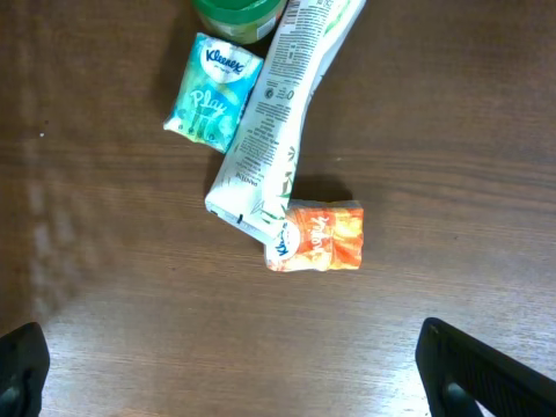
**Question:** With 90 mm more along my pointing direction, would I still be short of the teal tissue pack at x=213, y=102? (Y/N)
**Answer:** Y

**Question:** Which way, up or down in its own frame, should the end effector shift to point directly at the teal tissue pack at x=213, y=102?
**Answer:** Move up.

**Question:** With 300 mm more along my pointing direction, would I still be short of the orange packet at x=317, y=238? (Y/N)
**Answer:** N

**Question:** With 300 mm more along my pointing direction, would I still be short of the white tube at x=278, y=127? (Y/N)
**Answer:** N

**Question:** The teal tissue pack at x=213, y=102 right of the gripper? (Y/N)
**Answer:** N

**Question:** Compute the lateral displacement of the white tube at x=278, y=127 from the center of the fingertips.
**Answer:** 0.030 m to the right.

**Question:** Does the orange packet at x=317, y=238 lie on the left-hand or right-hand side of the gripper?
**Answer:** Right, that's it.

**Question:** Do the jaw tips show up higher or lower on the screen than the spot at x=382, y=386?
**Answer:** In the frame, the jaw tips appear higher than the spot at x=382, y=386.

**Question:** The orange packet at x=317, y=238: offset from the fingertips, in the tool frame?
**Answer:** The gripper should go 0.064 m to the right, 0.076 m down and 0.181 m forward.

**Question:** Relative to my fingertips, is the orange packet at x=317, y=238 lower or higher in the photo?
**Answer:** In the photo, the orange packet at x=317, y=238 appears higher than the fingertips.

